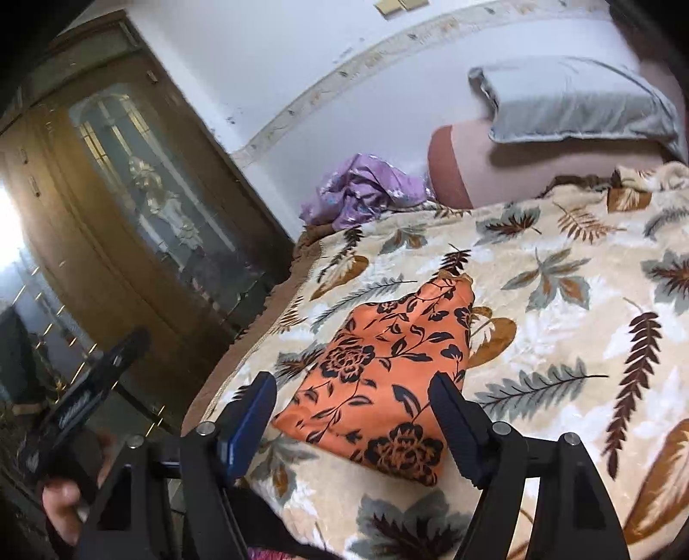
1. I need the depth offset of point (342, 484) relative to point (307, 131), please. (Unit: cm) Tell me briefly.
-66.9 cm.
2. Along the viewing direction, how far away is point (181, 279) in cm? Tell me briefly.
Somewhere near 92.5 cm.
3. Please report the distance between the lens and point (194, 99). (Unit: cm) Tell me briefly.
Around 87.4 cm.
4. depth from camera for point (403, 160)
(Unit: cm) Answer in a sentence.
It's about 88.5 cm away.
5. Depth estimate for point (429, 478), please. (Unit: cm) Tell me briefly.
About 21.2 cm from the camera.
